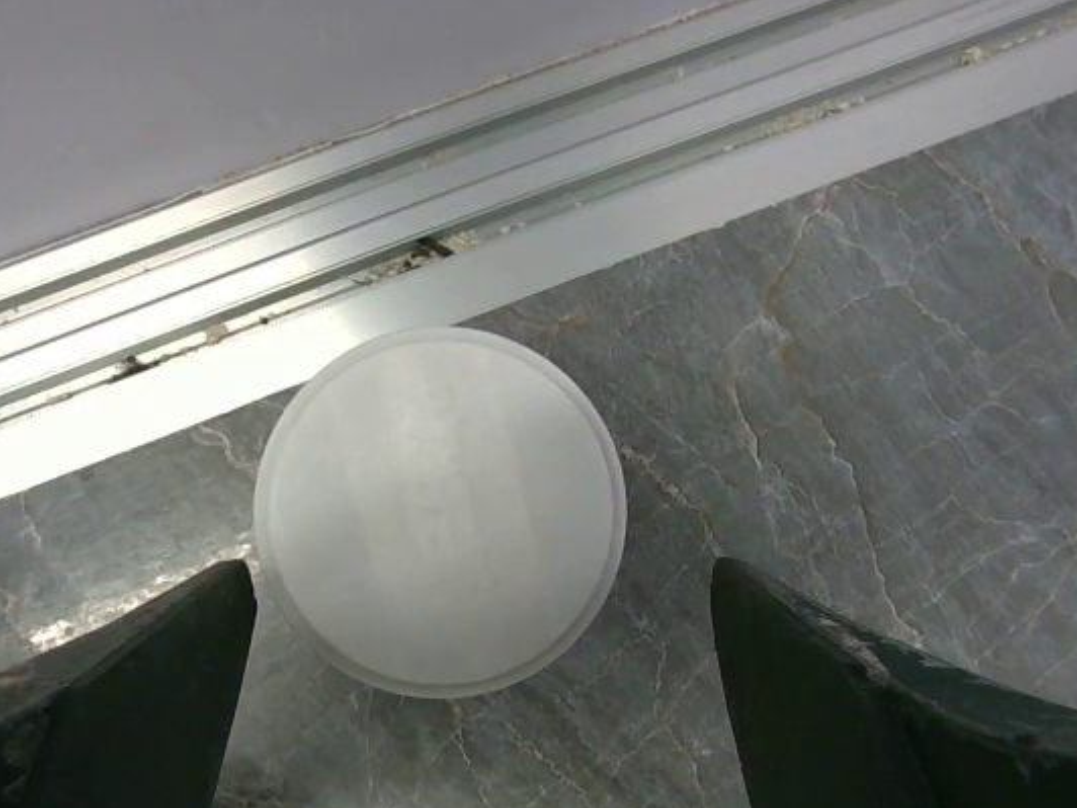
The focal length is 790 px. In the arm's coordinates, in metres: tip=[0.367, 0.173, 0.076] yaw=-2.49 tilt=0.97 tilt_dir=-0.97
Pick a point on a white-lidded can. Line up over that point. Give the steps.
White-lidded can: pixel (420, 458)
Where the gripper would land: (477, 578)
Error right in the picture ≈ -0.011 m
Error up in the picture ≈ 0.021 m
Picture right, in the arm's axes = (cos(yaw), sin(yaw)) = (cos(-2.49), sin(-2.49)) = (-0.795, -0.606)
Picture up, in the arm's axes = (-sin(yaw), cos(yaw)) = (0.606, -0.795)
Move = error right × picture right + error up × picture up = -0.011 × (-0.795, -0.606) + 0.021 × (0.606, -0.795) = (0.021, -0.010) m
Goal = tip + move = (0.367, 0.173) + (0.021, -0.010) = (0.388, 0.163) m
Length of the move = √(0.021² + (-0.010)²) = 0.023 m
Lined up to begin with (within 0.02 m)? 0.023 ≥ 0.02, so no
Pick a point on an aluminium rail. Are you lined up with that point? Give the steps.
Aluminium rail: pixel (440, 217)
Where the gripper would land: (477, 578)
Error right in the picture ≈ -0.006 m
Error up in the picture ≈ 0.105 m
Picture right, in the arm's axes = (cos(yaw), sin(yaw)) = (cos(-2.49), sin(-2.49)) = (-0.795, -0.606)
Picture up, in the arm's axes = (-sin(yaw), cos(yaw)) = (0.606, -0.795)
Move = error right × picture right + error up × picture up = -0.006 × (-0.795, -0.606) + 0.105 × (0.606, -0.795) = (0.068, -0.080) m
Goal = tip + move = (0.367, 0.173) + (0.068, -0.080) = (0.435, 0.093) m
Length of the move = √(0.068² + (-0.080)²) = 0.105 m
Lined up (within 0.02 m)? 0.105 ≥ 0.02, so no
